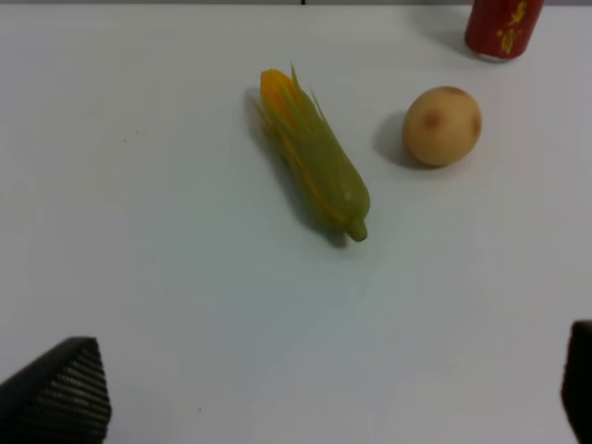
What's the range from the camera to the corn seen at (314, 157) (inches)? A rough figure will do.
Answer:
17 inches.
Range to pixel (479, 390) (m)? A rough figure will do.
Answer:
0.36 meters.
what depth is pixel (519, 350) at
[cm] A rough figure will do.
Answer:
37 centimeters.
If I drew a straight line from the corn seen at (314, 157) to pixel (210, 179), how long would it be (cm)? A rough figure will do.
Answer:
10 centimeters.
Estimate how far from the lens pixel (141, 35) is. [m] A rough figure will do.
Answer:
0.61 meters.
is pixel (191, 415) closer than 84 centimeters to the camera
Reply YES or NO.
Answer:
YES.
